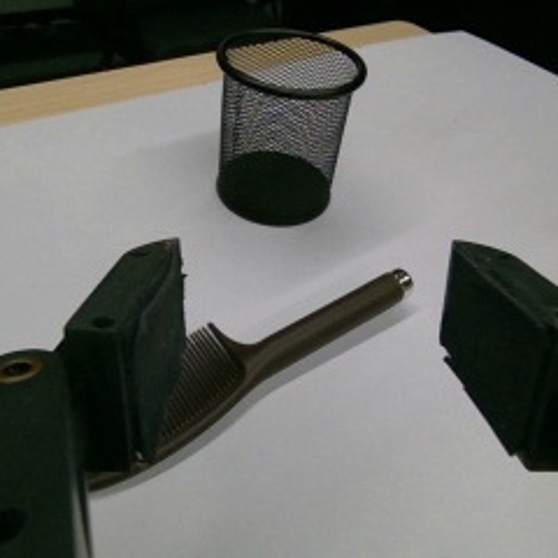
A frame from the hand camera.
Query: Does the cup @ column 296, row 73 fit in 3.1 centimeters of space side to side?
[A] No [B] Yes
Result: [A]
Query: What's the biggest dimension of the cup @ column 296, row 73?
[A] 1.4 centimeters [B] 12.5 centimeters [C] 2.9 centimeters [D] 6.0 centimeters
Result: [B]
